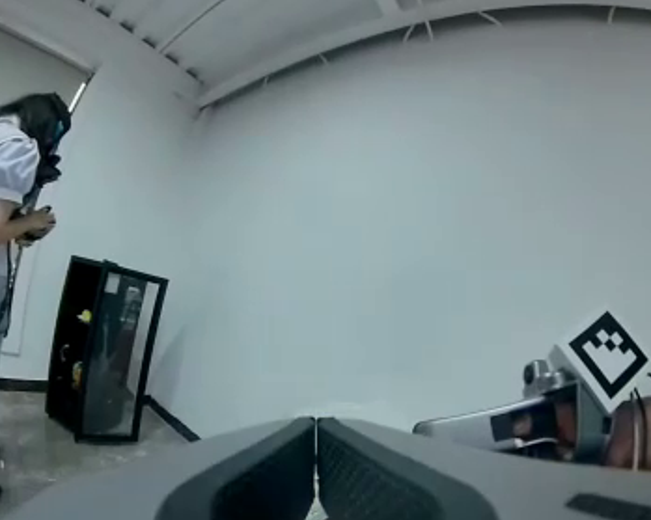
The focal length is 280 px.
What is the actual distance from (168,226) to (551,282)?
8.537 feet

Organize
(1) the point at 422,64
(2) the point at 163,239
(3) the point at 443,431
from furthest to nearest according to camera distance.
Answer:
(2) the point at 163,239
(1) the point at 422,64
(3) the point at 443,431

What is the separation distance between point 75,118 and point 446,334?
2.70m

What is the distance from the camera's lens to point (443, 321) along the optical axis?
3.367ft

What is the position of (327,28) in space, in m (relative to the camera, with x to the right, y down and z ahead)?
(0.033, -1.624, 1.691)

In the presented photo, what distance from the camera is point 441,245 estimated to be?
111.6cm

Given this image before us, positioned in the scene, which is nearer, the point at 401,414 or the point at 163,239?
the point at 401,414

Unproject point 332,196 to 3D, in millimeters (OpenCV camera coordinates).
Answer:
(40, -331, 1454)

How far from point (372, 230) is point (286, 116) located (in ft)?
3.72

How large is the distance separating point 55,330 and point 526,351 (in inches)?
93.33

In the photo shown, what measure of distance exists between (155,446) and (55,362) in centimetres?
81.7

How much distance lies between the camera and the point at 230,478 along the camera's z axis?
58 mm

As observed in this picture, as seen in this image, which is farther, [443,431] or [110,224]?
[110,224]

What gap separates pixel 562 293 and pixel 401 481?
44.69 inches

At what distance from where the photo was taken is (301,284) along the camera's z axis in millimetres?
1400

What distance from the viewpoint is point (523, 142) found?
3.433ft

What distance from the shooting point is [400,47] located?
1536mm

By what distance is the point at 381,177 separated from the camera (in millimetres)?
1347

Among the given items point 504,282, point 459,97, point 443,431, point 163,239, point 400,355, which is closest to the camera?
point 443,431

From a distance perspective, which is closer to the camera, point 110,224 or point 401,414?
point 401,414

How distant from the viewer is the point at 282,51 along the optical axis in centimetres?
187.9

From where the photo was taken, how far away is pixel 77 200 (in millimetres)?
1600

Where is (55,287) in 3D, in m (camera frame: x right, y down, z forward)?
(-1.877, 0.160, 1.471)
